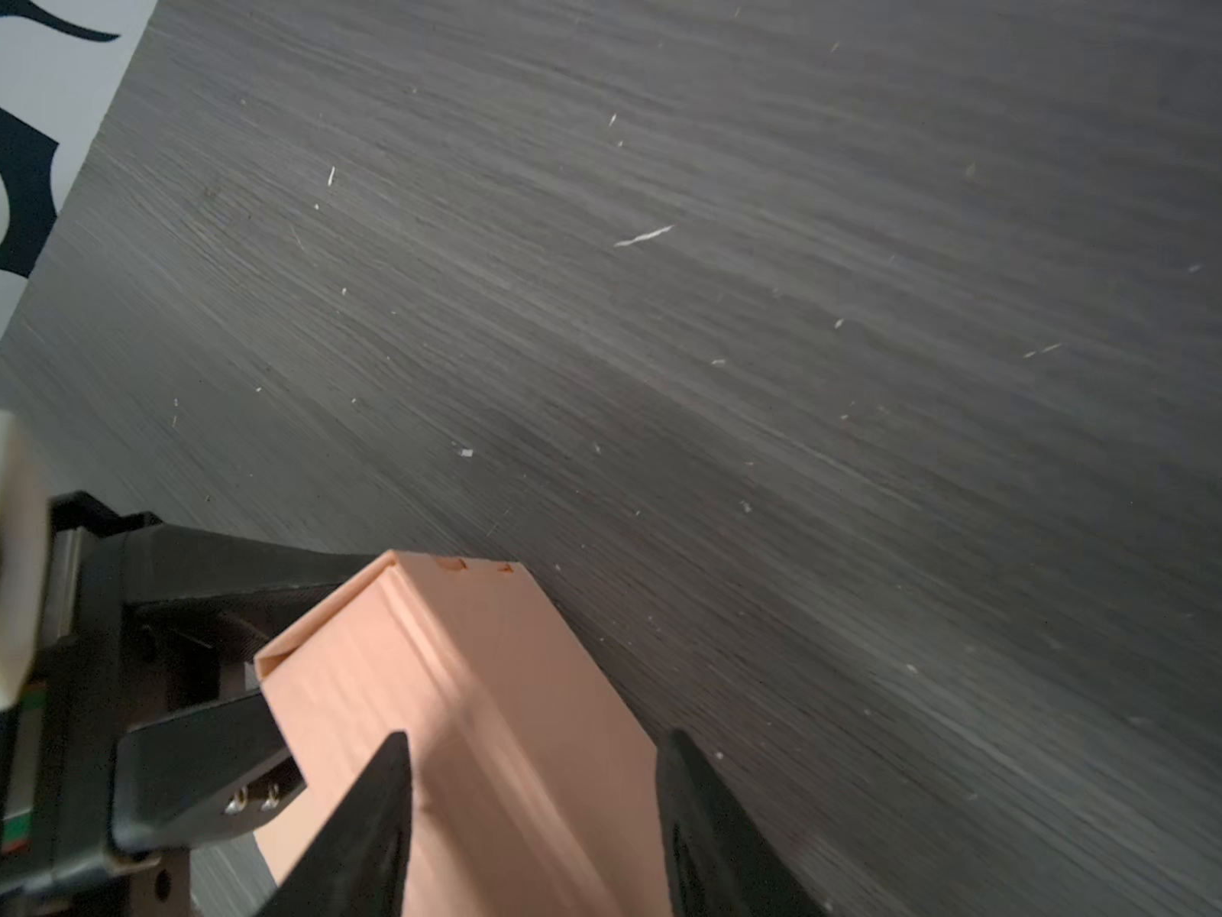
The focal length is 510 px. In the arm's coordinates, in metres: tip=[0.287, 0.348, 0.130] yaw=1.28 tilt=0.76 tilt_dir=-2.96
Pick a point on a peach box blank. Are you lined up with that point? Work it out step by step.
Peach box blank: pixel (441, 651)
Spot straight below the gripper: (543, 747)
Error right in the picture ~ -0.022 m
Error up in the picture ~ 0.016 m
Picture right, in the arm's axes = (cos(yaw), sin(yaw)) = (cos(1.28), sin(1.28)) = (0.287, 0.958)
Picture up, in the arm's axes = (-sin(yaw), cos(yaw)) = (-0.958, 0.287)
Move = error right * picture right + error up * picture up = -0.022 * (0.287, 0.958) + 0.016 * (-0.958, 0.287) = (-0.022, -0.016) m
Goal = tip + move = (0.287, 0.348) + (-0.022, -0.016) = (0.265, 0.332) m
Length of the move = sqrt((-0.022)**2 + (-0.016)**2) = 0.027 m
Lined up (within 0.02 m)? 0.027 >= 0.02, so no
